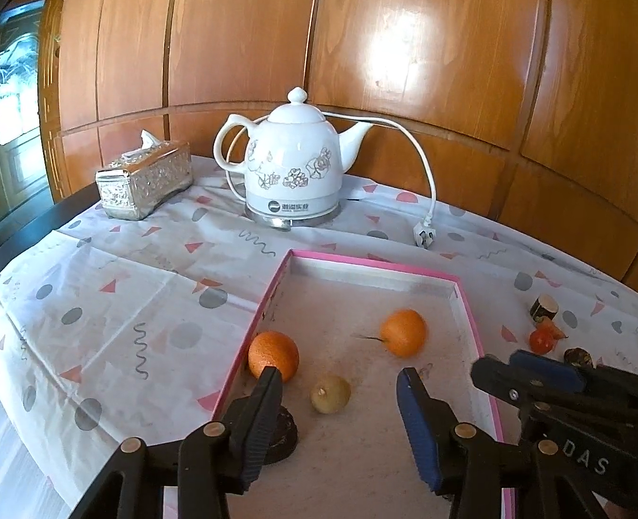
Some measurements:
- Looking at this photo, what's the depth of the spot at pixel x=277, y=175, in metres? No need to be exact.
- It's 0.38 m away.
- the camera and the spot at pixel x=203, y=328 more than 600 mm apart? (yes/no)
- no
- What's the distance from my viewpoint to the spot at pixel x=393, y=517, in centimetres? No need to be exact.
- Around 12 cm.
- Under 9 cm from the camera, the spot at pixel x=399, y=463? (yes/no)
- no
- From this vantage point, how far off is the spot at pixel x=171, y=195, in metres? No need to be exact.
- About 0.50 m from the camera.
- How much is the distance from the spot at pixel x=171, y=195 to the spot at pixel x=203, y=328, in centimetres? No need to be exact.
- Straight line: 36 cm.
